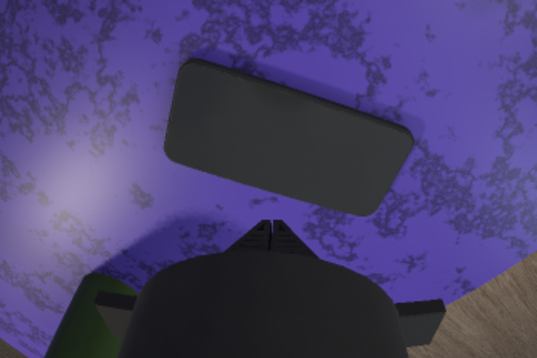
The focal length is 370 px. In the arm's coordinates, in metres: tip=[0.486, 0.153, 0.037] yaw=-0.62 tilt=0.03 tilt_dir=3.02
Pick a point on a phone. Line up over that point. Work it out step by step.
Phone: pixel (283, 139)
Where the gripper would land: (282, 138)
Error right in the image ≈ 0.001 m
Error up in the image ≈ -0.001 m
Image right, in the arm's axes = (cos(yaw), sin(yaw)) = (cos(-0.62), sin(-0.62)) = (0.814, -0.581)
Image up, in the arm's axes = (-sin(yaw), cos(yaw)) = (0.581, 0.814)
Move = error right × image right + error up × image up = 0.001 × (0.814, -0.581) + (-0.001) × (0.581, 0.814) = (0.000, -0.001) m
New position = tip + move = (0.486, 0.153) + (0.000, -0.001) = (0.486, 0.152) m
Distance to move = √(0.000² + (-0.001)²) = 0.001 m
Lined up before the move (within 0.02 m)? 0.001 < 0.02, so yes
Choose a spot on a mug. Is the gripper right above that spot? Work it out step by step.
Mug: pixel (83, 346)
Where the gripper would land: (282, 138)
Error right in the image ≈ -0.160 m
Error up in the image ≈ -0.155 m
Image right, in the arm's axes = (cos(yaw), sin(yaw)) = (cos(-0.62), sin(-0.62)) = (0.814, -0.581)
Image up, in the arm's axes = (-sin(yaw), cos(yaw)) = (0.581, 0.814)
Move = error right × image right + error up × image up = -0.160 × (0.814, -0.581) + (-0.155) × (0.581, 0.814) = (-0.220, -0.033) m
New position = tip + move = (0.486, 0.153) + (-0.220, -0.033) = (0.266, 0.120) m
Distance to move = √((-0.220)² + (-0.033)²) = 0.222 m
Lined up (within 0.02 m)? 0.222 ≥ 0.02, so no
